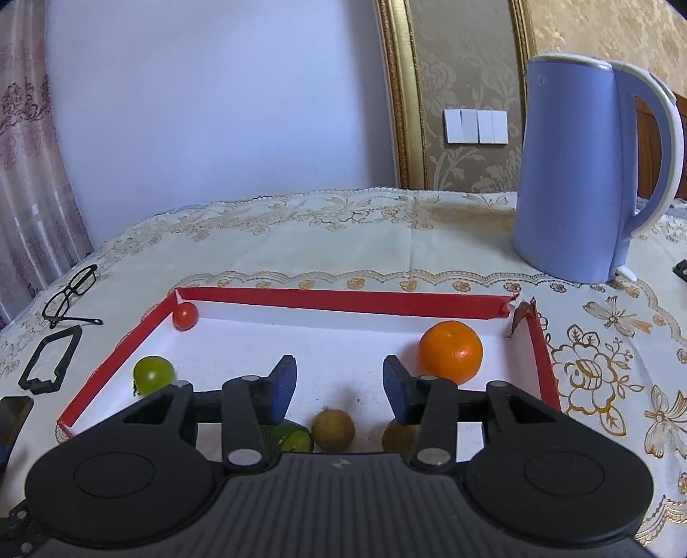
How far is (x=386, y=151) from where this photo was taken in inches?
33.07

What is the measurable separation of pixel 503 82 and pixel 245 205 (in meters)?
0.704

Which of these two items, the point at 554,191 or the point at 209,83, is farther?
the point at 209,83

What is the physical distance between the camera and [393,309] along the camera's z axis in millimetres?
240

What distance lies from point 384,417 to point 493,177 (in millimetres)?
782

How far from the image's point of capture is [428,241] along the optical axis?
381mm

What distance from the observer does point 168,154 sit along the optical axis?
857 mm

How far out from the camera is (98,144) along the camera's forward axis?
0.824m

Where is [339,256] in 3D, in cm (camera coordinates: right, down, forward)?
(-0.1, -3.5, 37.6)

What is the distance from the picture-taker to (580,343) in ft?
0.662

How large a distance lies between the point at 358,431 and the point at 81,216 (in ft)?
4.539

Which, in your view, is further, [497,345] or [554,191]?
[554,191]

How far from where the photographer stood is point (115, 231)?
39.81 inches

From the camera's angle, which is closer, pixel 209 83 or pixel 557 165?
pixel 557 165

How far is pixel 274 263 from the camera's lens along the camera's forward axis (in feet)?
1.264

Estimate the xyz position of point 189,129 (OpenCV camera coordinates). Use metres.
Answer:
(-0.458, -0.479, 0.818)

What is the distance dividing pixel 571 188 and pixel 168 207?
1091 mm

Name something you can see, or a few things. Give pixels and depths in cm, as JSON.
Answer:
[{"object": "orange", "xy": [451, 352], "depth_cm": 18.3}, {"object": "blue kettle", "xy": [576, 172], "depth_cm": 22.5}, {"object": "red tray", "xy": [129, 344], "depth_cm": 23.6}, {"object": "small red tomato", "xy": [185, 316], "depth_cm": 28.3}, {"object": "brown kiwi", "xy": [333, 430], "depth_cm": 15.9}, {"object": "green tomato", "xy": [153, 374], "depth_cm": 20.4}]
